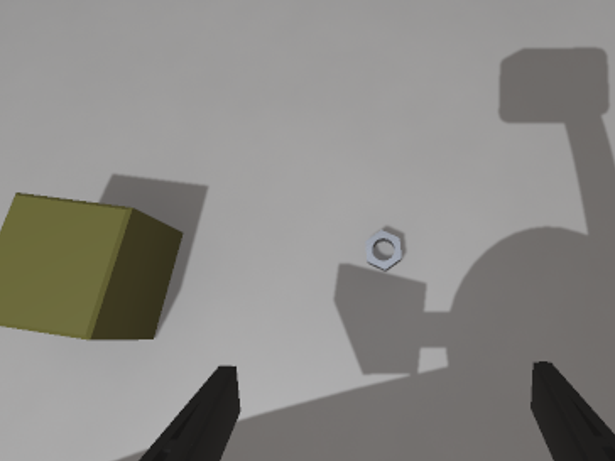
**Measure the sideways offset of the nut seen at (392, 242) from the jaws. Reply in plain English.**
Lining my fingers up with the nut seen at (392, 242) takes a sideways move of 0.4 cm to the right.

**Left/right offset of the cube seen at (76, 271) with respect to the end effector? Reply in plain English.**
Seen from the wrist camera, the cube seen at (76, 271) is offset from the fingertips by 11.6 cm to the left.

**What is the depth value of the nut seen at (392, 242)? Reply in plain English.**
Measured from the camera, the nut seen at (392, 242) is 21.6 cm away.

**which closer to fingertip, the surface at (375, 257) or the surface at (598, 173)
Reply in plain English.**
Of the surface at (375, 257) and the surface at (598, 173), the one with less distance to the fingertips is the surface at (375, 257).

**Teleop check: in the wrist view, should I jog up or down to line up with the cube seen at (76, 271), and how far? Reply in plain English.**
In the gripper's frame, the cube seen at (76, 271) sits relative to its pointing line, up or down, at 1.1 cm up.

